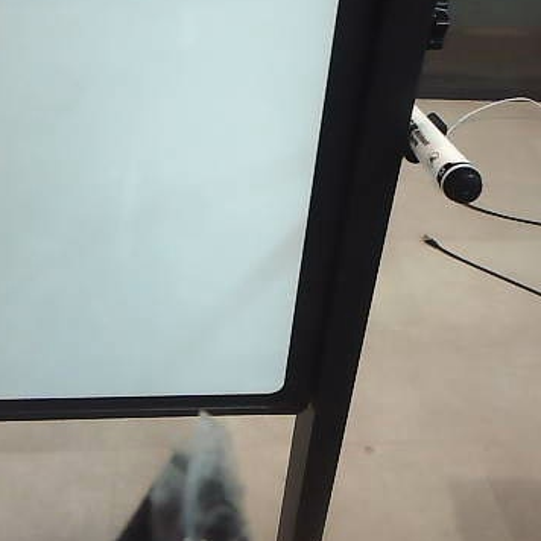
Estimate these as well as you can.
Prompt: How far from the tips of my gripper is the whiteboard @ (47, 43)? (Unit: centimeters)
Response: roughly 22.1 cm

